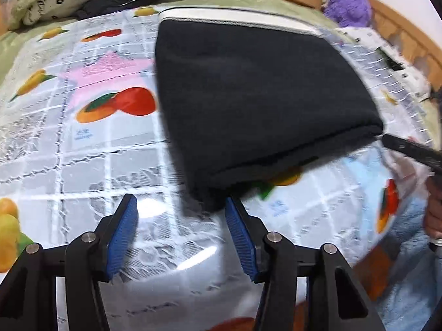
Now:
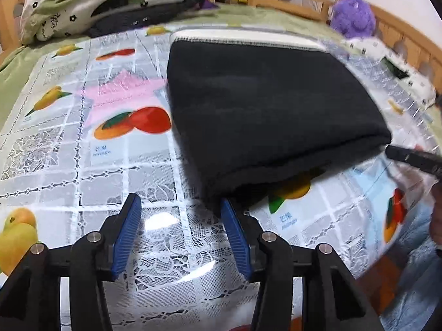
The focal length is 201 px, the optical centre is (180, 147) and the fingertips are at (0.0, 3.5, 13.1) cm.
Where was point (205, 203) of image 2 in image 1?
[192, 192]
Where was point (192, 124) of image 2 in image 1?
[180, 112]
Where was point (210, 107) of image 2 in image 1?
[198, 91]
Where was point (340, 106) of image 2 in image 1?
[334, 92]
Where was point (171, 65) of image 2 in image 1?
[158, 46]
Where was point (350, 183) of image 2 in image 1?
[343, 171]
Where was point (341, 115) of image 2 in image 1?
[335, 101]
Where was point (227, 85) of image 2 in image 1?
[216, 68]
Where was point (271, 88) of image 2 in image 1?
[263, 69]
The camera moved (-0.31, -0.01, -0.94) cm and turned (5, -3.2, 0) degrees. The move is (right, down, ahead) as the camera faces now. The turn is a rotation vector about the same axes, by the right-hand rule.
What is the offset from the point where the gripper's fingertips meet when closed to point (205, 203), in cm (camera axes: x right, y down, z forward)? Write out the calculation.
Same point in image 1: (192, 192)
Lens distortion: small
With the camera's turn undone = (192, 192) rotated by (-5, 3.2, 0) degrees = (204, 211)
Parallax in y = 211 - 203 = 8 px, too small to triangulate
Estimated depth: about 12.7 cm
Right of the camera = (x - centre x) * depth / focal length = (205 - 180) * 12.7 / 201 = 1.6 cm
Down from the camera = (y - centre y) * depth / focal length = (203 - 147) * 12.7 / 201 = 3.5 cm
From the fingertips = (right, down, depth) - fingertips = (1.6, 3.5, 12.7) - (0.0, 3.5, 13.1) = (1.6, 0.0, -0.4) cm
Would closing now pinch that exact spot? yes
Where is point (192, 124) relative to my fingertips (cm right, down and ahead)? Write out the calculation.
Same point in image 1: (180, 112)
Lens distortion: small
With the camera's turn undone = (180, 112) rotated by (-5, 3.2, 0) degrees = (191, 130)
Parallax in y = 130 - 124 = 6 px, too small to triangulate
Estimated depth: about 16.3 cm
Right of the camera = (x - centre x) * depth / focal length = (192 - 180) * 16.3 / 201 = 1.0 cm
Down from the camera = (y - centre y) * depth / focal length = (124 - 147) * 16.3 / 201 = -1.9 cm
From the fingertips = (right, down, depth) - fingertips = (1.0, -1.9, 16.3) - (0.0, 3.5, 13.1) = (1.0, -5.4, 3.2) cm
Would closing now pinch that exact spot? no
